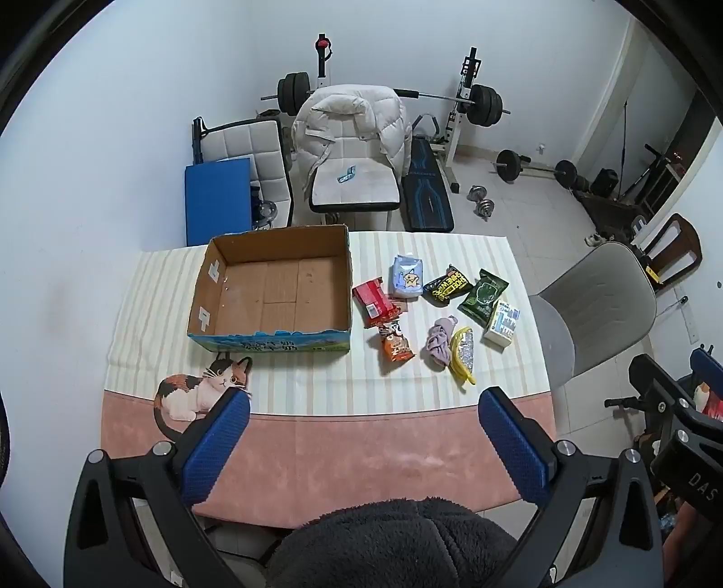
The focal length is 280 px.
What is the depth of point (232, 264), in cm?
66.4
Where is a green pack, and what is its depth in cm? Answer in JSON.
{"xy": [482, 296], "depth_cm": 62.9}
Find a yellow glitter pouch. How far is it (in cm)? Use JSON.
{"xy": [466, 358], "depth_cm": 54.9}
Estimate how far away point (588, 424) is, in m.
1.13
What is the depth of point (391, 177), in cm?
129.7
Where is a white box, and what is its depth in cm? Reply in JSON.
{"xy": [502, 324], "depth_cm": 57.7}
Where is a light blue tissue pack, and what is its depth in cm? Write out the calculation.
Position in the image: (408, 277)
Opposite edges: (391, 276), (423, 276)
Size in pixels = 423 − 391 = 32 px
Physical size ≈ 7.6 cm
Distance from the camera = focal length × physical size ÷ size in pixels = 280 × 7.6 ÷ 32 = 66.5 cm
